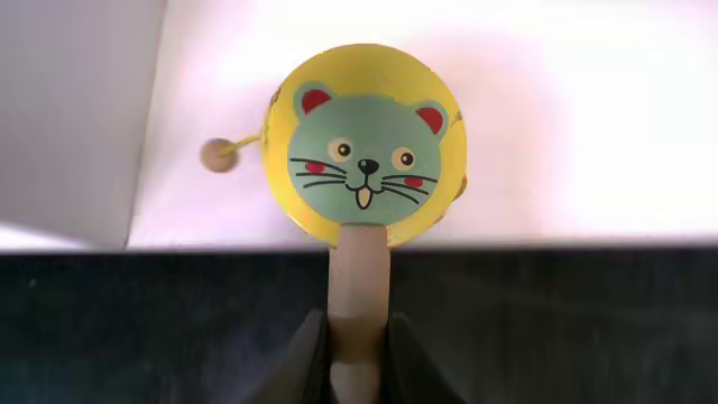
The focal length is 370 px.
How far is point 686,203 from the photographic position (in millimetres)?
207

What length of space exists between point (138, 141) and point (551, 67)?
246mm

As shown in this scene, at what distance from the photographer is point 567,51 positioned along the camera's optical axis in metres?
0.23

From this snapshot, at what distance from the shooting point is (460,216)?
19.7 centimetres

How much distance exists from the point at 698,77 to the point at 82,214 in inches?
13.98

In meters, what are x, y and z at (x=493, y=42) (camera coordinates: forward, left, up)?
(0.233, -0.087, 0.104)

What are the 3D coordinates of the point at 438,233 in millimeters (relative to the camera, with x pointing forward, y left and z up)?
(195, -43, -15)

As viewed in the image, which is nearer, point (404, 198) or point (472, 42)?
point (404, 198)

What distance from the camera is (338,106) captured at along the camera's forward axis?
0.366 feet

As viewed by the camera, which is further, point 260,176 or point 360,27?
point 360,27

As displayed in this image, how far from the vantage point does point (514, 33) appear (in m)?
0.24

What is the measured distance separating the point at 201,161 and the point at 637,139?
0.831ft

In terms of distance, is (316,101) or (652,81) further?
(652,81)

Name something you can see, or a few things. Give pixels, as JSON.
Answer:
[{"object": "yellow rattle drum", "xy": [361, 143]}, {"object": "wooden handle", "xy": [358, 285]}]

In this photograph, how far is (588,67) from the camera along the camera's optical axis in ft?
0.76

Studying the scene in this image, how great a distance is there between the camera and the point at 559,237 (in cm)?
19.8

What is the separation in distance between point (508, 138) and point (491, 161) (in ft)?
0.06

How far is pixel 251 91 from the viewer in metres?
0.21
